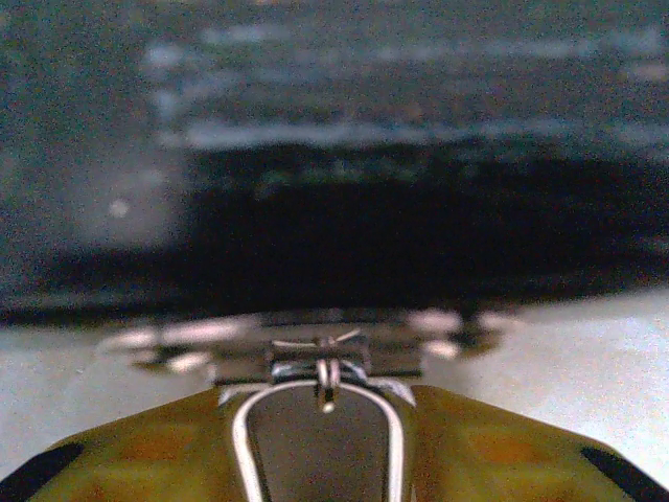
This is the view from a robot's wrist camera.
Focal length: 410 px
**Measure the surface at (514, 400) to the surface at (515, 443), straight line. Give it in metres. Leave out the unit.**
0.030

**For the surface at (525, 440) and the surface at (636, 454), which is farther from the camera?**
surface at (636, 454)

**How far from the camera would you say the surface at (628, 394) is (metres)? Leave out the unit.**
0.098

